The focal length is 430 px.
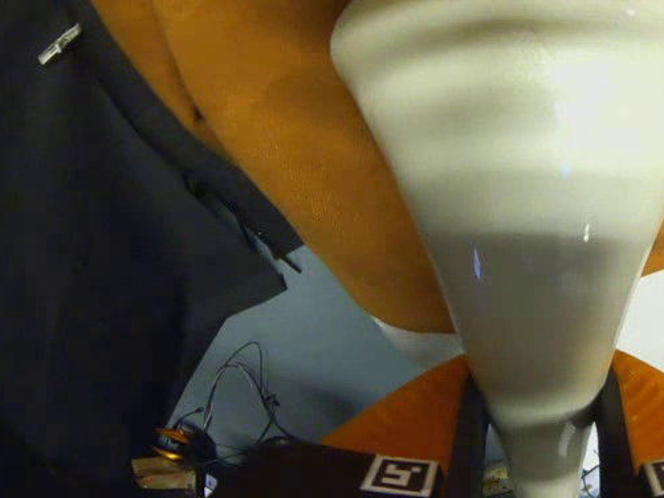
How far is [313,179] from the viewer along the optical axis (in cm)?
12.9

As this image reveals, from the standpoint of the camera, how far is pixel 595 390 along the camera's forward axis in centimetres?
10.1

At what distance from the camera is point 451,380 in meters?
0.13

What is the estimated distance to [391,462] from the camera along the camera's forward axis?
0.08m

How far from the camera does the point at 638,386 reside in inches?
3.88

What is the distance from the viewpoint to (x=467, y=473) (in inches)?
3.21
